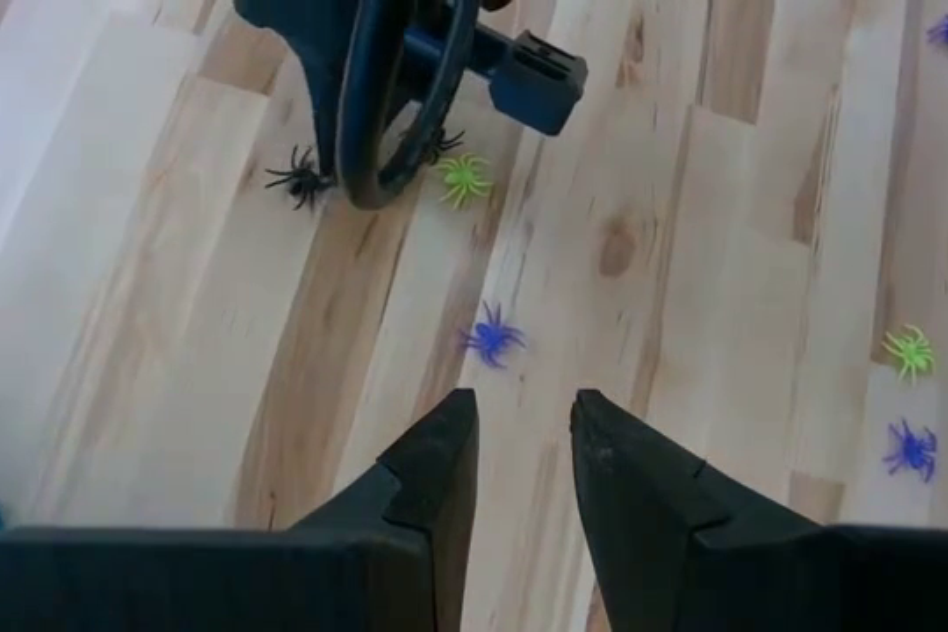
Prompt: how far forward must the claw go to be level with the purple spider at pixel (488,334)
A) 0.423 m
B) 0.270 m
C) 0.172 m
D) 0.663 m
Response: C) 0.172 m

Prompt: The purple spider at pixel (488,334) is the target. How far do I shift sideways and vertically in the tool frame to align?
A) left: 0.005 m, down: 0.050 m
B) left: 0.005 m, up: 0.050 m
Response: A) left: 0.005 m, down: 0.050 m

